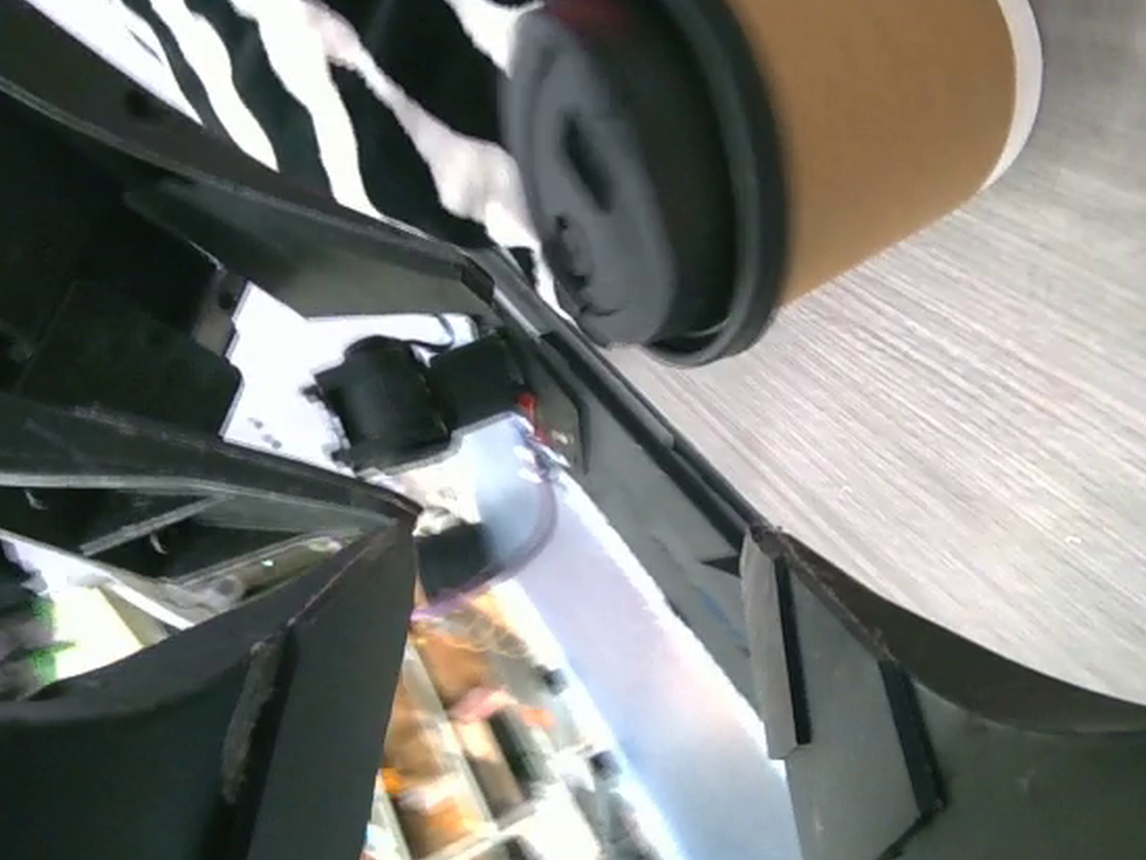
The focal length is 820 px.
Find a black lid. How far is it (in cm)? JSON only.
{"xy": [641, 138], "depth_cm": 14.4}
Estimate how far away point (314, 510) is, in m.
0.165
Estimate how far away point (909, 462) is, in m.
0.271
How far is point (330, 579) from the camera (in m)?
0.109
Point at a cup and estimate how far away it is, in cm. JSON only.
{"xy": [733, 120], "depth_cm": 14.1}
